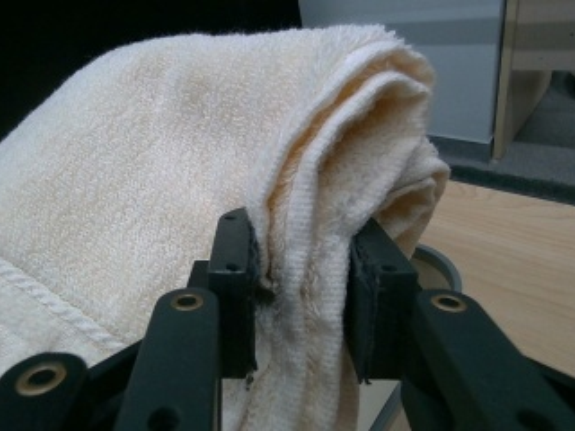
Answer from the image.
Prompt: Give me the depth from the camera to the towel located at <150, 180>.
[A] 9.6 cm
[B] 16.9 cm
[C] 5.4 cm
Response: A

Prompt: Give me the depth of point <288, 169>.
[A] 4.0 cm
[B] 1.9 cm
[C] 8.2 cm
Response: C

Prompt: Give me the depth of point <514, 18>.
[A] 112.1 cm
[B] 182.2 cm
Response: A

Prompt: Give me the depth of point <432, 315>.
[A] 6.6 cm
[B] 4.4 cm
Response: A

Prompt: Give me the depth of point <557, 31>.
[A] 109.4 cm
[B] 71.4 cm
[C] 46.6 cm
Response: A

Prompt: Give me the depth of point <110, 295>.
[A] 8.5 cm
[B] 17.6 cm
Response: A

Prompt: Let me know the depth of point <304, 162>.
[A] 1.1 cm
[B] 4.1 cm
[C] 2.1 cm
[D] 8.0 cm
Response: D

